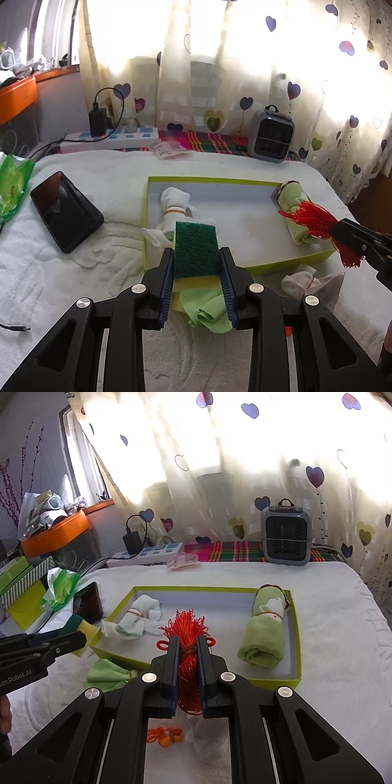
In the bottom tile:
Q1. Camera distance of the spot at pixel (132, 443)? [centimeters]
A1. 39.9

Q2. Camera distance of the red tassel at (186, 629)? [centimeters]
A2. 13.1

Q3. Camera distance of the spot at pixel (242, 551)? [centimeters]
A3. 49.4

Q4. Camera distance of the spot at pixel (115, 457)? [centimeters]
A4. 42.6

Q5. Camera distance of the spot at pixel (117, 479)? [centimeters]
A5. 47.1

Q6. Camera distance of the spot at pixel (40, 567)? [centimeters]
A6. 39.9

